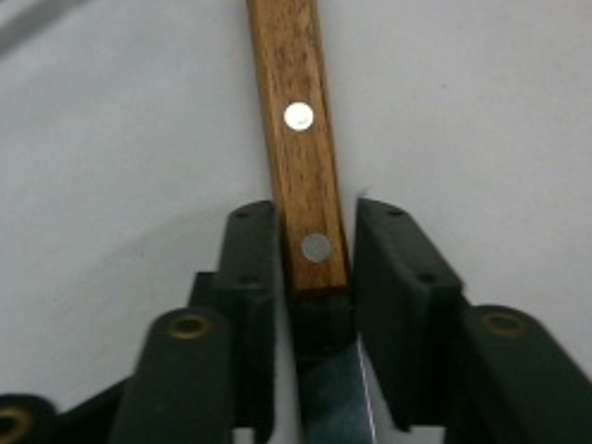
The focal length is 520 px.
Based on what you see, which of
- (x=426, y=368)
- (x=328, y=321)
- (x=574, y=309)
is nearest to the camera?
(x=426, y=368)

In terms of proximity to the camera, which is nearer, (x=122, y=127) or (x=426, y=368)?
(x=426, y=368)

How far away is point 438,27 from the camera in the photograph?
12.5cm

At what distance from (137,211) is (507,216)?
0.082 metres

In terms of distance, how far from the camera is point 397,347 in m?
0.075

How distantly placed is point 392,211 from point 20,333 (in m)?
0.080

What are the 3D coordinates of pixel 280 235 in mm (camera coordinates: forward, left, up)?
(96, 3, -2)

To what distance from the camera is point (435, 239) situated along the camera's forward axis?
0.115 m

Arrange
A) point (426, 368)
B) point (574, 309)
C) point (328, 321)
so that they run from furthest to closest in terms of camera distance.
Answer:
point (574, 309) → point (328, 321) → point (426, 368)

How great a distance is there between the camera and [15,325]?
107mm

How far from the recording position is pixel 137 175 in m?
0.115

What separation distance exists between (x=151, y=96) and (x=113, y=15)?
0.024 meters

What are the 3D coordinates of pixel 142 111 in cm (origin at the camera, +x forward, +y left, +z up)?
(11.8, 3.6, 2.6)

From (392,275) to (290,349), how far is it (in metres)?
0.028

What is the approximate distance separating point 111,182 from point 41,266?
0.023 metres

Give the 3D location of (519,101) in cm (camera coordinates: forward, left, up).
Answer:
(12.2, -5.2, 2.8)

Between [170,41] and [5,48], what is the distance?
0.040 m

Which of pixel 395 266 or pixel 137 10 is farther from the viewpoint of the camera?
pixel 137 10

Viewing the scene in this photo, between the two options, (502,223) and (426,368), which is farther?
(502,223)

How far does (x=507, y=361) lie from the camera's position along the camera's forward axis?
61mm

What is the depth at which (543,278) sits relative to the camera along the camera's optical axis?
0.375 ft

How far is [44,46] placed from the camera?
120mm

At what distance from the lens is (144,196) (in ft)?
0.374
